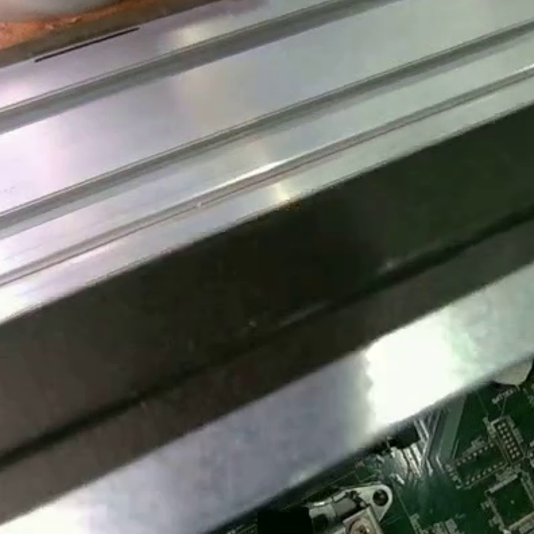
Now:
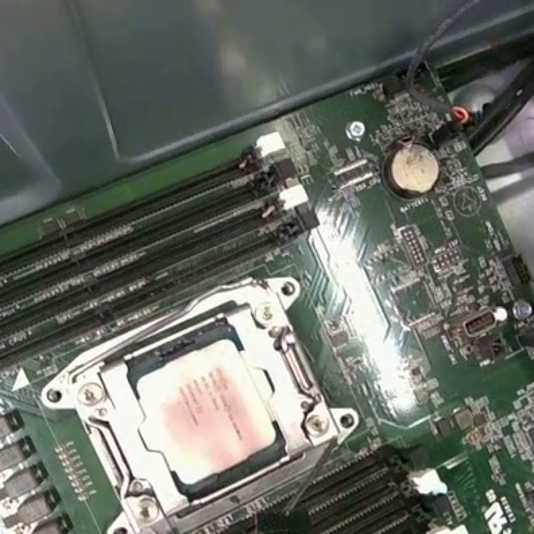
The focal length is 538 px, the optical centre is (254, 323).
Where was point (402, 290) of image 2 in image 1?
[499, 489]
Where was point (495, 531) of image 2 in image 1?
out of view
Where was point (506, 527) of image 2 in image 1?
out of view
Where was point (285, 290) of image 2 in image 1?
[376, 497]
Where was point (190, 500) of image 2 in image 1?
out of view
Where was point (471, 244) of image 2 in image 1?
out of view
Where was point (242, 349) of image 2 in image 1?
out of view
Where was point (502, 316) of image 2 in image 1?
out of view
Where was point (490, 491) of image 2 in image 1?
out of view
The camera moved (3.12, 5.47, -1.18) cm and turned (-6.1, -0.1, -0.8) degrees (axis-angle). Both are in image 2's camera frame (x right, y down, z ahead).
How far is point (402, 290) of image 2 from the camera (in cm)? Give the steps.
Same point in image 1: (499, 489)
Lens distortion: small
Without the rotation = (499, 489) rotated by (6.1, 0.1, 0.8) degrees = (492, 431)
Parallax in y = 431 - 290 = 141 px
Pixels from centre = 431 - 323 = 108 px
Depth = (focal length · move down - pixels from centre · move ahead) / parallax = (538 · 5.47 - 108 · (-1.18)) / 141 = (2942.86 - (-127.44)) / 141 = 3070.3 / 141 = 21.8 cm
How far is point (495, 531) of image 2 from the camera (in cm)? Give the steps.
Same point in image 1: out of view, so can't triangulate
Estimated depth ≈ 21.7 cm
